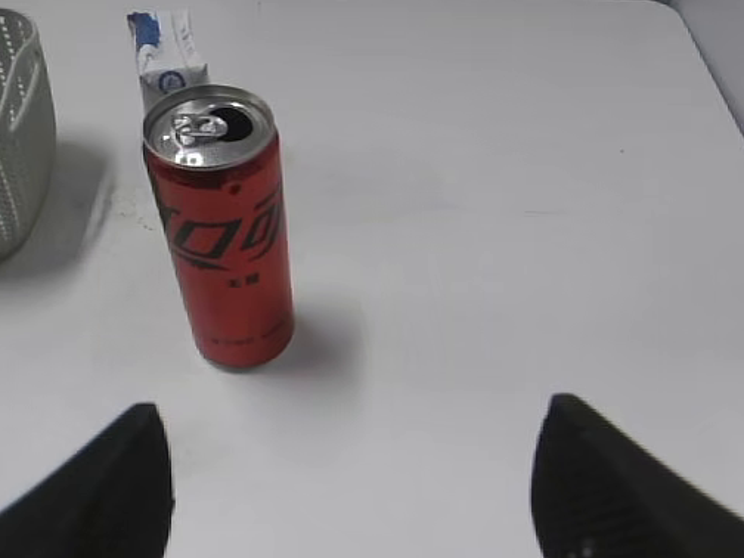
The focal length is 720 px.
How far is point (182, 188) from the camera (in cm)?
28.3
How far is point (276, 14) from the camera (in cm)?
63.4
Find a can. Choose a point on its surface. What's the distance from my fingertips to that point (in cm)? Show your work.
Where the fingertips would meet: at (356, 460), depth ≈ 12.1 cm
Can: at (210, 135), depth ≈ 28.6 cm
Forward = object depth - fingertip depth = 28.6 - 12.1 = 16.5 cm
Right of the fingertips ≈ -5.9 cm
Down from the fingertips ≈ -9.4 cm
Total distance = sqrt(forward^2 + right^2 + down^2) = sqrt(16.5^2 + (-5.9)^2 + (-9.4)^2) = 19.9 cm
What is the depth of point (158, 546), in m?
0.11
